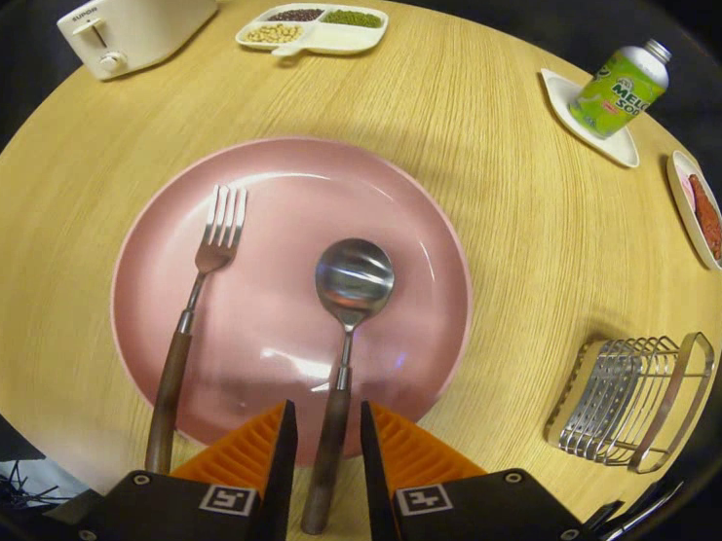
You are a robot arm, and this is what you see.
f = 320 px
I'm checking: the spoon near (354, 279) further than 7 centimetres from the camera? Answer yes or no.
yes
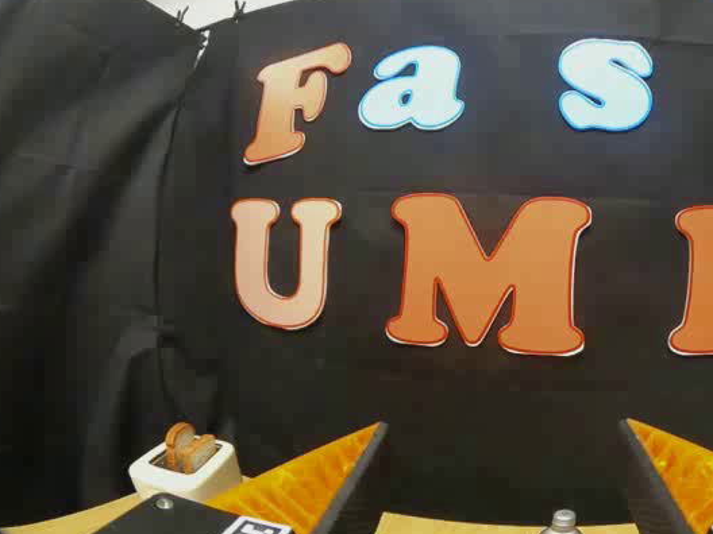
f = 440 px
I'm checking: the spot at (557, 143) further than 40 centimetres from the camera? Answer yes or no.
yes
